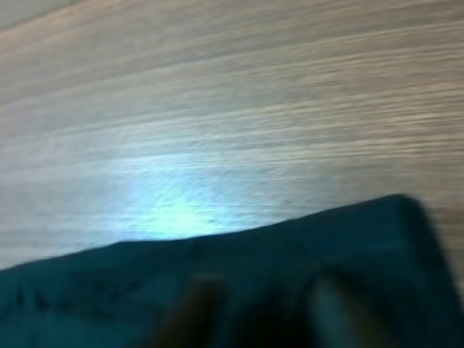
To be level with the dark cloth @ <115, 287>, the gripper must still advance 11.9 centimeters.
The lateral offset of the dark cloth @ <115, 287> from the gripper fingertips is 9.4 centimeters to the left.
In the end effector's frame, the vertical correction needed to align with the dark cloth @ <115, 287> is 11.5 centimeters down.
